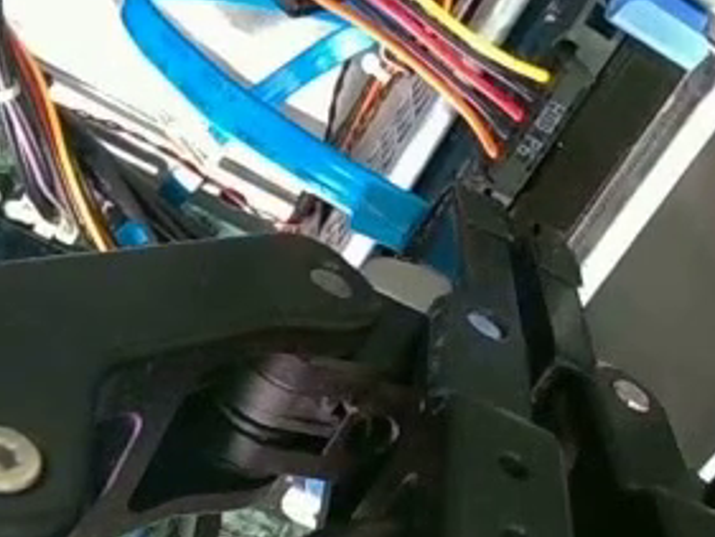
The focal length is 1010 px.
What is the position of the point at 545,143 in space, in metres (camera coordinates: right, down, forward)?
(0.031, -0.021, 0.167)

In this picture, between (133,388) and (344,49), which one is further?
(344,49)

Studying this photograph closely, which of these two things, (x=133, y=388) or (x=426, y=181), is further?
(x=426, y=181)

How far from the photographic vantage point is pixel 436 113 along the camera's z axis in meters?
0.181

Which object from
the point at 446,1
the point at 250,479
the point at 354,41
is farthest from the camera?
the point at 354,41

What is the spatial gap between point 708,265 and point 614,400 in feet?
0.512

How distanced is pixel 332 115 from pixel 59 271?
0.194 metres

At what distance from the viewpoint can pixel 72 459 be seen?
76 millimetres

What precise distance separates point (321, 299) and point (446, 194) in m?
0.056

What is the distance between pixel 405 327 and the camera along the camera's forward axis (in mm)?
122

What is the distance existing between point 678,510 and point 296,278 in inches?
1.88

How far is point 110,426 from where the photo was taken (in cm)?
9.1

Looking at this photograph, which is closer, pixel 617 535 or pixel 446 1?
pixel 617 535

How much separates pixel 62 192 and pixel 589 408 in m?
0.191

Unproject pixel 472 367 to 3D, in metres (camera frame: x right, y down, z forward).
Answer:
(0.013, 0.011, 0.112)

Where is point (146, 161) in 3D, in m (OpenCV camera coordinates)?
(-0.058, -0.030, 0.287)

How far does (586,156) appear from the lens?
17.7 cm

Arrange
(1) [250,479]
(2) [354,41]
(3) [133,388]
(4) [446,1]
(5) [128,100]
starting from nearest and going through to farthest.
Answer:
1. (3) [133,388]
2. (1) [250,479]
3. (4) [446,1]
4. (2) [354,41]
5. (5) [128,100]

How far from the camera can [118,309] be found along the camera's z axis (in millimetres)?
94

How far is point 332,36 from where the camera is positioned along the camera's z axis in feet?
0.835

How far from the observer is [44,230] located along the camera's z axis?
31.2 centimetres

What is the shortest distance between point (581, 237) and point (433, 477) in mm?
102

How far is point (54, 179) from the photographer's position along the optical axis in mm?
275
